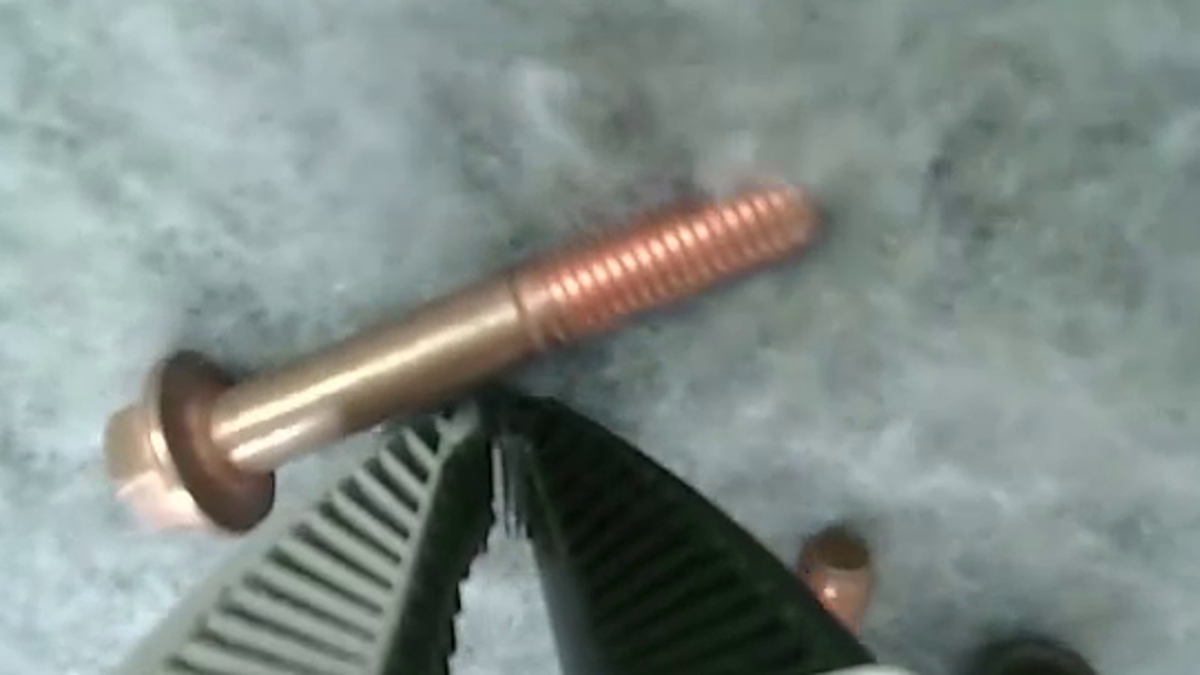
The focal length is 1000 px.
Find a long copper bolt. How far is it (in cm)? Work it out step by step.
Position in the image: (198, 445)
Edges: (118, 488), (668, 211)
Size in the image = √((668 − 118)² + (488 − 211)²) = 616 px
Actual size ≈ 7.2 cm
Distance = focal length × actual size / size in the image = 1000 × 7.2 / 616 = 11.7 cm
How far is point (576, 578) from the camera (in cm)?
9.7
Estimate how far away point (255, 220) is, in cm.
11.3
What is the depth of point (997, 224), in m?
0.112
